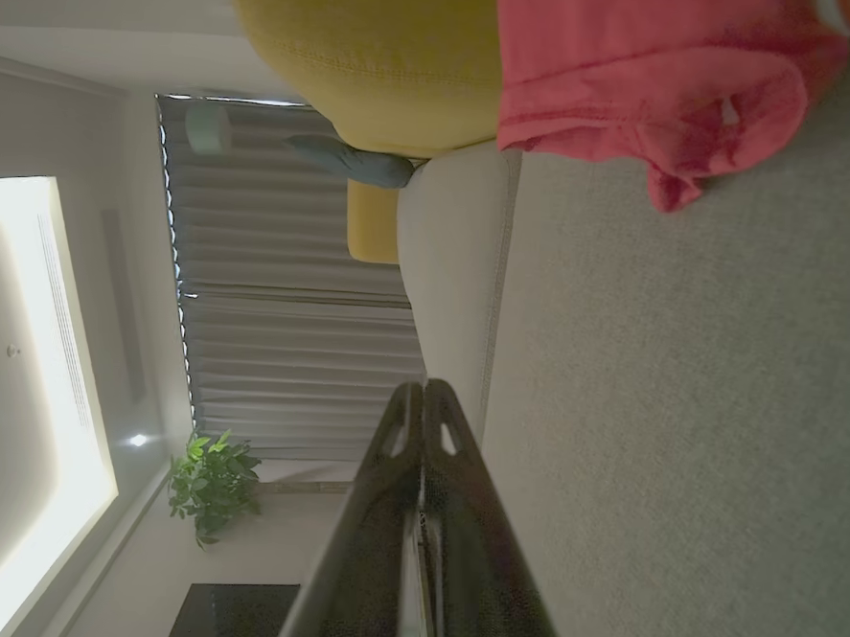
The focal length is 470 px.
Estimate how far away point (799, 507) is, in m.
0.13
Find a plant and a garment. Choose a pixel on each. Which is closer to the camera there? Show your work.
Plant: at (211, 483), depth: about 346.5 cm
Garment: at (647, 81), depth: about 12.9 cm
Depths: 12.9 < 346.5
Closer to the camera: garment
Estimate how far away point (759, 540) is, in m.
0.14
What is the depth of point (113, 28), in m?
1.55
